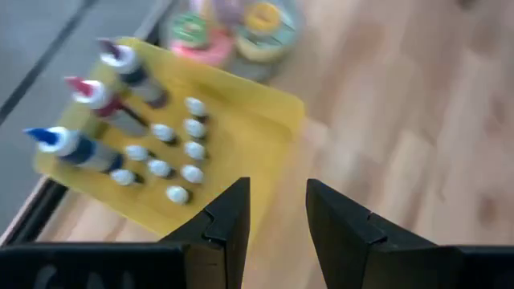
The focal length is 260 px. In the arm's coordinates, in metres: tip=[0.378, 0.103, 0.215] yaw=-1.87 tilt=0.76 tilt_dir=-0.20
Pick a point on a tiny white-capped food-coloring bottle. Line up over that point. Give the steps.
Tiny white-capped food-coloring bottle: pixel (191, 172)
Where the gripper would land: (284, 233)
Offset right in the image ≈ -0.101 m
Offset up in the image ≈ 0.062 m
Image right, in the arm's axes = (cos(yaw), sin(yaw)) = (cos(-1.87), sin(-1.87)) = (-0.295, -0.956)
Image up, in the arm's axes = (-sin(yaw), cos(yaw)) = (0.956, -0.295)
Move = offset right · image right + offset up · image up = -0.101 · (-0.295, -0.956) + 0.062 · (0.956, -0.295) = (0.089, 0.078) m
Goal = tip + move = (0.378, 0.103) + (0.089, 0.078) = (0.467, 0.181) m
Length of the move = √(0.089² + 0.078²) = 0.118 m
Already lined up (within 0.02 m)? 0.118 ≥ 0.02, so no
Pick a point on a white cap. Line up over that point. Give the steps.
White cap: pixel (177, 193)
Where the gripper would land: (284, 233)
Offset right in the image ≈ -0.113 m
Offset up in the image ≈ 0.038 m
Image right, in the arm's axes = (cos(yaw), sin(yaw)) = (cos(-1.87), sin(-1.87)) = (-0.295, -0.956)
Image up, in the arm's axes = (-sin(yaw), cos(yaw)) = (0.956, -0.295)
Move = offset right · image right + offset up · image up = -0.113 · (-0.295, -0.956) + 0.038 · (0.956, -0.295) = (0.070, 0.097) m
Goal = tip + move = (0.378, 0.103) + (0.070, 0.097) = (0.448, 0.200) m
Length of the move = √(0.070² + 0.097²) = 0.120 m
Already lined up (within 0.02 m)? 0.120 ≥ 0.02, so no
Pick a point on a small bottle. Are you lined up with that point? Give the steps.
Small bottle: pixel (84, 152)
Where the gripper would land: (284, 233)
Offset right in the image ≈ -0.206 m
Offset up in the image ≈ 0.075 m
Image right, in the arm's axes = (cos(yaw), sin(yaw)) = (cos(-1.87), sin(-1.87)) = (-0.295, -0.956)
Image up, in the arm's axes = (-sin(yaw), cos(yaw)) = (0.956, -0.295)
Move = offset right · image right + offset up · image up = -0.206 · (-0.295, -0.956) + 0.075 · (0.956, -0.295) = (0.132, 0.175) m
Goal = tip + move = (0.378, 0.103) + (0.132, 0.175) = (0.510, 0.278) m
Length of the move = √(0.132² + 0.175²) = 0.219 m
Lined up (within 0.02 m)? 0.219 ≥ 0.02, so no
